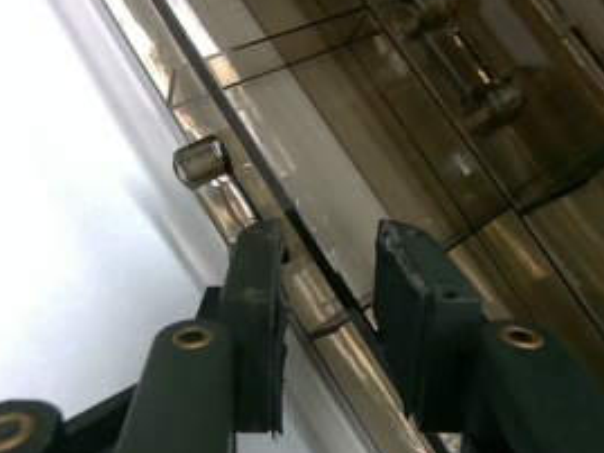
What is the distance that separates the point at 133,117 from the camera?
0.11m

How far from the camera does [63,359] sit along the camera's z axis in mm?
103

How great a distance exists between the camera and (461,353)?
7.3cm

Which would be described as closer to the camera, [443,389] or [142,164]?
[443,389]

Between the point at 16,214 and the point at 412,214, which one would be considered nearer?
the point at 16,214

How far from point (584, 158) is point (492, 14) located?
0.113 ft

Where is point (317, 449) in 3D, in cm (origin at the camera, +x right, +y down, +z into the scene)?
(0.3, 4.5, 9.7)

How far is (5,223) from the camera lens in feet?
0.35

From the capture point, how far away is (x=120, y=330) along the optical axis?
10.9 centimetres

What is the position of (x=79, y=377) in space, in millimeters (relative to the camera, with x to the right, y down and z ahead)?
(-48, 33, 103)

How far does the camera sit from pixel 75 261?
0.363 feet

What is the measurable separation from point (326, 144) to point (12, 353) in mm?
94

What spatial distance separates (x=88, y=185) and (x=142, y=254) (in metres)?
0.02

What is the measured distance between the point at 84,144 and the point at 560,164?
0.10 metres

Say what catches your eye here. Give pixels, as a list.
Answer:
- box (508, 189)
- small clear knob (200, 160)

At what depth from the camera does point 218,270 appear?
0.343 feet

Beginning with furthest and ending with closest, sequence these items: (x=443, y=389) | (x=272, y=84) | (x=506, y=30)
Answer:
(x=272, y=84) → (x=506, y=30) → (x=443, y=389)

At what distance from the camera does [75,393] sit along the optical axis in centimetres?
10.1
